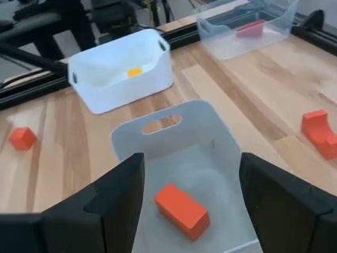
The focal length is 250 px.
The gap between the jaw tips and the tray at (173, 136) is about 25 cm.
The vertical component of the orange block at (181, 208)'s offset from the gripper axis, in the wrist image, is 13 cm down.
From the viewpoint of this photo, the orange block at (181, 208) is 28 cm away.
